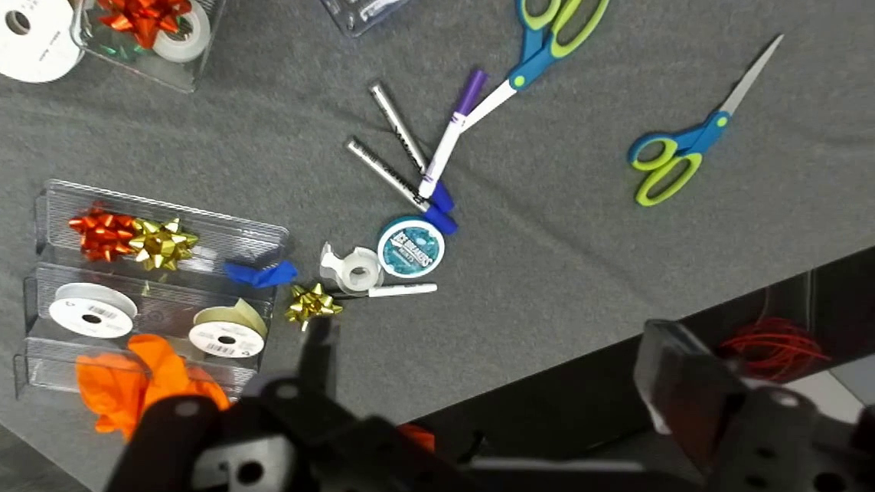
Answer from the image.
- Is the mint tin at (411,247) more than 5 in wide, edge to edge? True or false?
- False.
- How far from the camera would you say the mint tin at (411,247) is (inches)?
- 25.6 in.
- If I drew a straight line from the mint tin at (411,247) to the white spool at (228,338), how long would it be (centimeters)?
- 23.1 cm.
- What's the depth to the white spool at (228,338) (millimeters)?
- 627 mm.
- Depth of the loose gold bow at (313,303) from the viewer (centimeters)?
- 68.2 cm.
